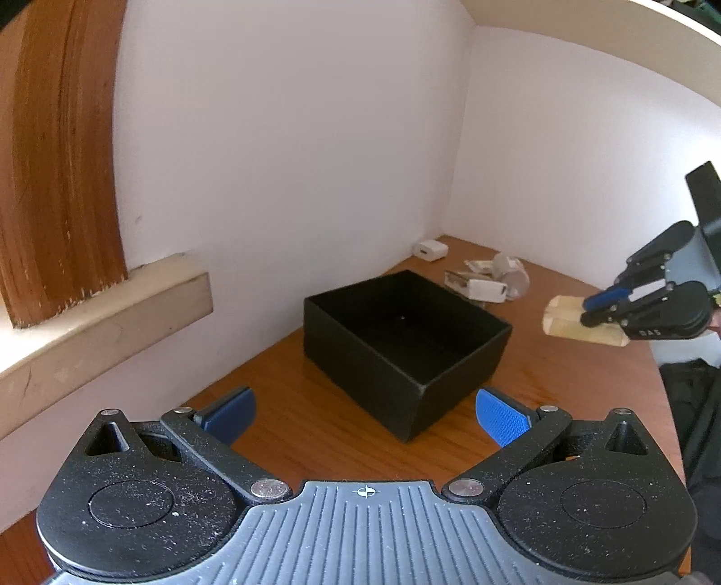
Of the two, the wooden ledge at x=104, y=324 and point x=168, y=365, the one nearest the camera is the wooden ledge at x=104, y=324.
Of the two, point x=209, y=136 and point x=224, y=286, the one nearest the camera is point x=209, y=136.
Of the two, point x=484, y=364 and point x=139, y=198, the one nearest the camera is point x=139, y=198.
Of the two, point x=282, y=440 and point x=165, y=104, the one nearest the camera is point x=165, y=104.
